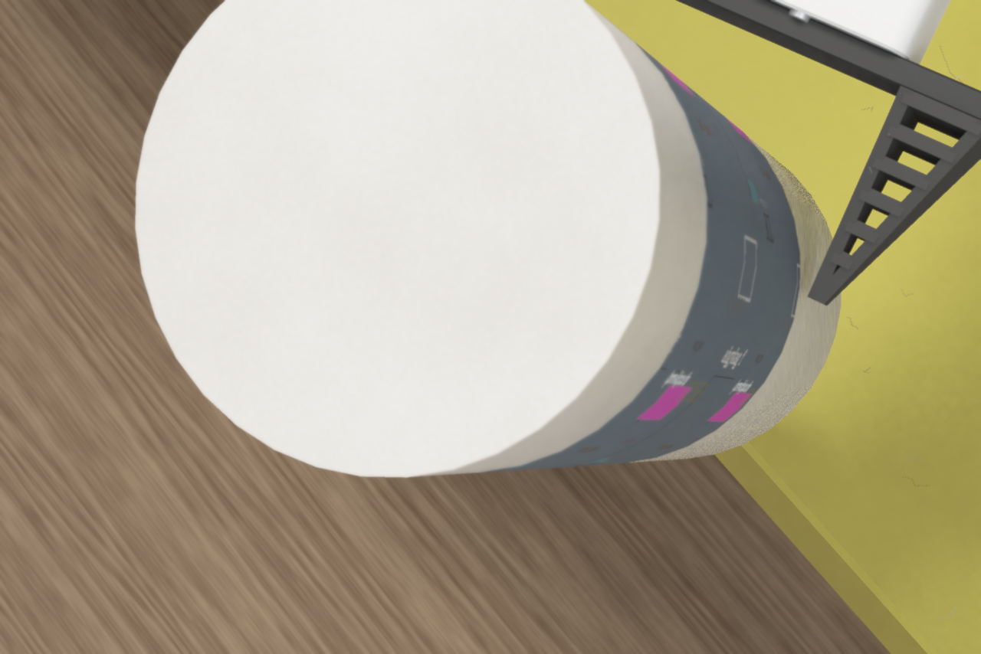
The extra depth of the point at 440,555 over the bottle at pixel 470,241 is 120 cm.
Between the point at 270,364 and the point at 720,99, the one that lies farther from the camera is the point at 720,99.
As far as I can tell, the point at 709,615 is 151 cm from the camera.
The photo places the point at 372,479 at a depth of 155 cm.
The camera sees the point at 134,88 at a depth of 170 cm.
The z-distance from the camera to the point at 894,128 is 46 cm.
